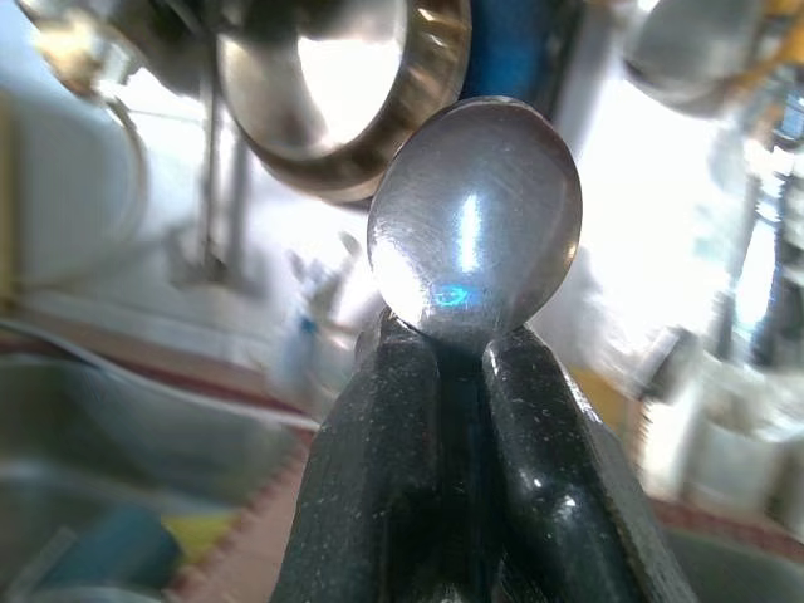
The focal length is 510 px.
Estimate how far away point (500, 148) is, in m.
0.085
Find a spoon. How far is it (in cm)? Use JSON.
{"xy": [475, 212], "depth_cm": 8.4}
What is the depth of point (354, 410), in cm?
6.5
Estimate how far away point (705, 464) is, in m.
0.440
